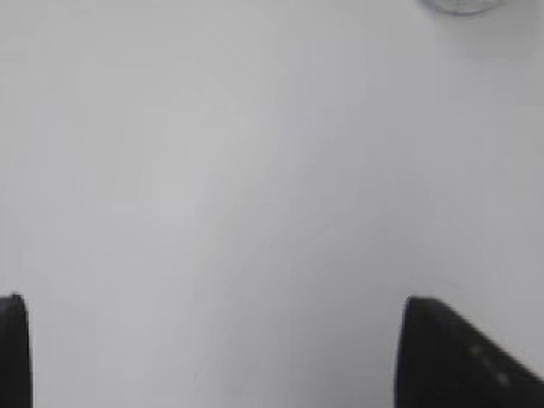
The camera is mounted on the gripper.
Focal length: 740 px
### From this vantage point, how far off is pixel (274,392)? In mm, please.
~390 millimetres

### I'd like the distance from the camera to pixel (500,132). In mm, please.
~413 millimetres

### Pixel (500,132) to pixel (274,392), how far? In mm, please.
~183 millimetres

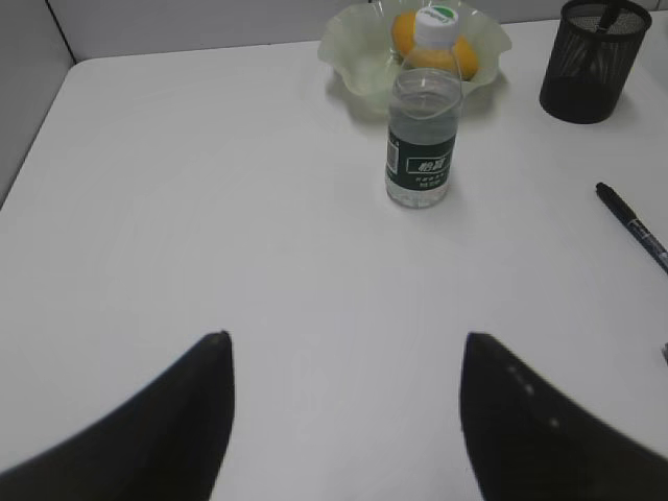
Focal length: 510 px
### From this vantage point, how far off is pixel (499,127)? In mm, please.
~552 millimetres

### I'd like the distance from the camera to pixel (436,255). In mm, please.
~441 millimetres

### Pixel (71,352) to pixel (436,255), how far? In mm, please.
~300 millimetres

